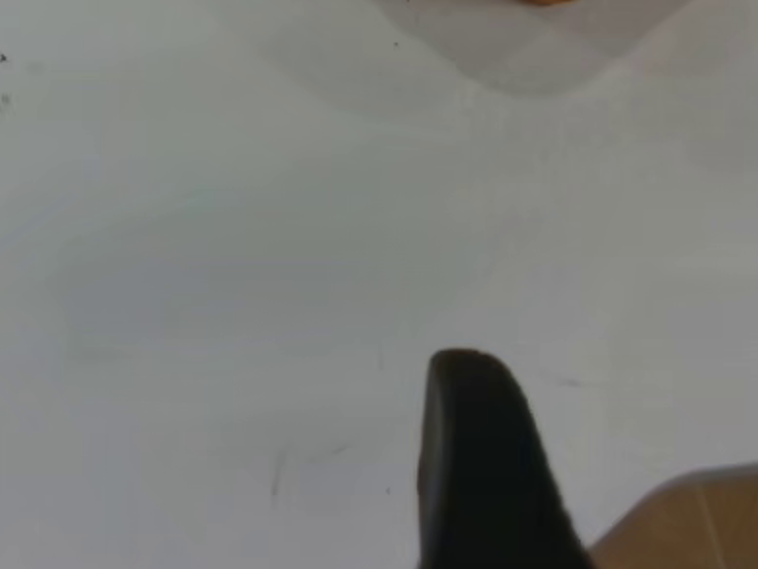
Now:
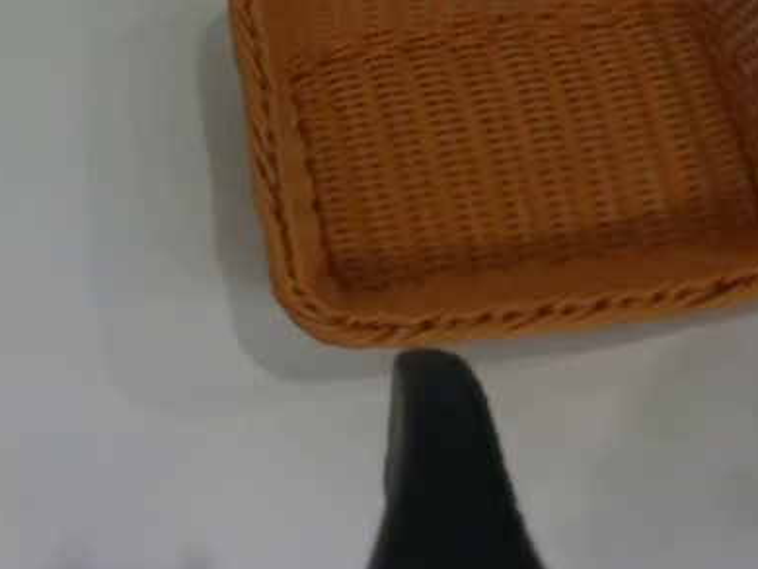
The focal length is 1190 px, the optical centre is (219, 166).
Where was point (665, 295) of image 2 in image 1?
out of view
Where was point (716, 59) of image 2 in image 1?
out of view
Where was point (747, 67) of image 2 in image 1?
out of view
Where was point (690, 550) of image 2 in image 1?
out of view
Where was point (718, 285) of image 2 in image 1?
out of view
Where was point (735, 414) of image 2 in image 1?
out of view
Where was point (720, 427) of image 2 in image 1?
out of view
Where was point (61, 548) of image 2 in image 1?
[244, 229]
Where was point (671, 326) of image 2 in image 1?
out of view
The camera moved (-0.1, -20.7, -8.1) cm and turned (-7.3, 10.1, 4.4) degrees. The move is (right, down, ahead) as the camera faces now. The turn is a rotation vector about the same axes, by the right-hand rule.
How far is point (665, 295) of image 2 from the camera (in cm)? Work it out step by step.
Same point in image 1: out of view, so can't triangulate
Estimated depth ≈ 51.3 cm
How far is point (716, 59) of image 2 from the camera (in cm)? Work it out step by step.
Same point in image 1: out of view, so can't triangulate
Estimated depth ≈ 63.5 cm
